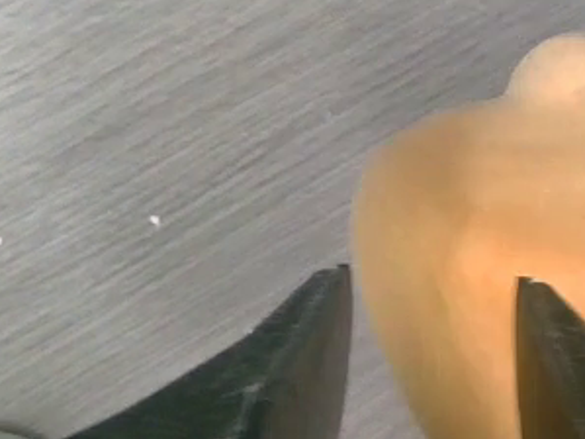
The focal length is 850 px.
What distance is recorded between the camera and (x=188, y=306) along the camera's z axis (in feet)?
1.064

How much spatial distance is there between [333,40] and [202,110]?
1.99 inches

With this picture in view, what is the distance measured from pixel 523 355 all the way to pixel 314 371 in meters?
0.031

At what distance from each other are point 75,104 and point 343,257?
0.368 ft

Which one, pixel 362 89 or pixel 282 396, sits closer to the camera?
pixel 282 396

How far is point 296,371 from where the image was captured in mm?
98

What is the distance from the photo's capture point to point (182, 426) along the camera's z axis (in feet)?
0.272

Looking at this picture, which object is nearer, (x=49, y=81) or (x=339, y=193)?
(x=49, y=81)

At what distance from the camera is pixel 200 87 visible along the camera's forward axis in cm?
29.0

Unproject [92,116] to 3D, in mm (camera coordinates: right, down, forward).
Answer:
(-62, -33, 286)

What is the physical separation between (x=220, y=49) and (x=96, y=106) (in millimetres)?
43

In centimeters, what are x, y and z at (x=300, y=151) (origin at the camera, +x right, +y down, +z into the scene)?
(0.4, -2.4, 30.8)

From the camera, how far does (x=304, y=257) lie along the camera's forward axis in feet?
1.073

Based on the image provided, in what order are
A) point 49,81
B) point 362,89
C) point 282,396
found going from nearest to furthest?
point 282,396, point 49,81, point 362,89

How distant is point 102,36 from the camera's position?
276 millimetres

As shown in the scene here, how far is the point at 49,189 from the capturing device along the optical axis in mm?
293

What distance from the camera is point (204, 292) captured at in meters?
0.323
